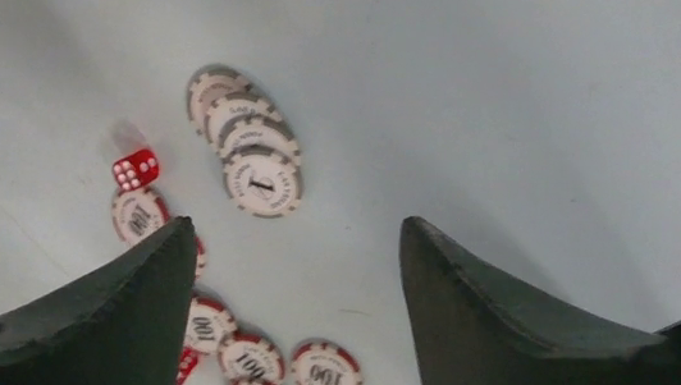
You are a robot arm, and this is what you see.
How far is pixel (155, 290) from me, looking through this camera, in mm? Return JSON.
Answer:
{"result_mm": 109}
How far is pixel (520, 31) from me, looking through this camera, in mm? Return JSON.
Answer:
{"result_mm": 213}
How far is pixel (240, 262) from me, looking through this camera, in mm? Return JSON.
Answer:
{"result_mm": 296}
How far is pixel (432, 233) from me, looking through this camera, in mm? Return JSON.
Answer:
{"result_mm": 128}
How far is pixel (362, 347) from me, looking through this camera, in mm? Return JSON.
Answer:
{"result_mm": 294}
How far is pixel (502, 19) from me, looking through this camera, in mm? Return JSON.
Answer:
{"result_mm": 213}
